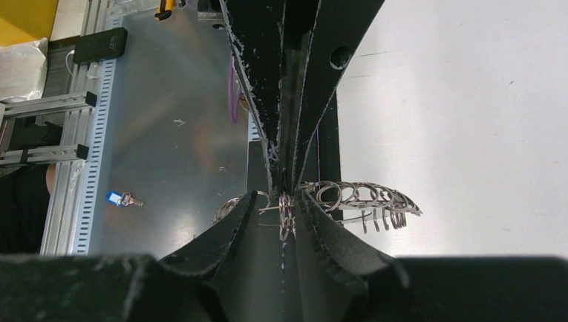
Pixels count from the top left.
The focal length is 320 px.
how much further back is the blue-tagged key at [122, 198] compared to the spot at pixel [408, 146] 0.117m
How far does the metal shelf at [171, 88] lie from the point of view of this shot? 0.675m
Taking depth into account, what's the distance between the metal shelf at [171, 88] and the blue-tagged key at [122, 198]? 0.248m
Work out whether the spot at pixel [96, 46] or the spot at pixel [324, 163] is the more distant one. the spot at pixel [96, 46]
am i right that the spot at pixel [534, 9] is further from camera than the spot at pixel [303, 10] yep
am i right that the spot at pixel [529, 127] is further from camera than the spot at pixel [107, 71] nope
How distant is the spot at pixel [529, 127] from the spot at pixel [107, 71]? 0.838m
